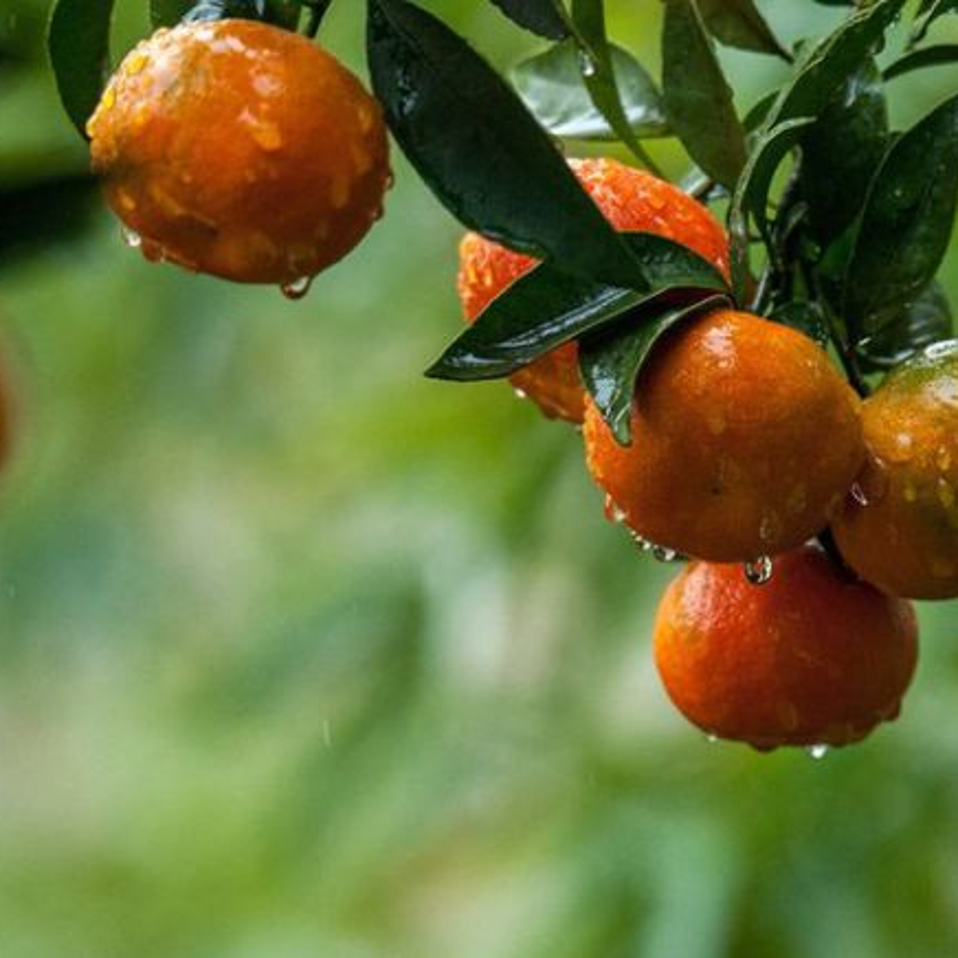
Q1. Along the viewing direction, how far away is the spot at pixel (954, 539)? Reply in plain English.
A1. It's about 66.1 cm away.

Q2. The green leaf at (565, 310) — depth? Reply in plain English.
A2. I'd estimate 64.1 cm.

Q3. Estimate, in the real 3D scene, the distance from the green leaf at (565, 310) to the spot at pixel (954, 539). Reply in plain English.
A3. It's about 9.6 cm.

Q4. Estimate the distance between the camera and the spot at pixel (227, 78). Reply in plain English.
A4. I'd say 63.6 cm.

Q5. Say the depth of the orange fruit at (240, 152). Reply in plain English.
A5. Approximately 63.6 cm.

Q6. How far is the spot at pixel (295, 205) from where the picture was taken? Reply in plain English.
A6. The depth is 64.1 cm.

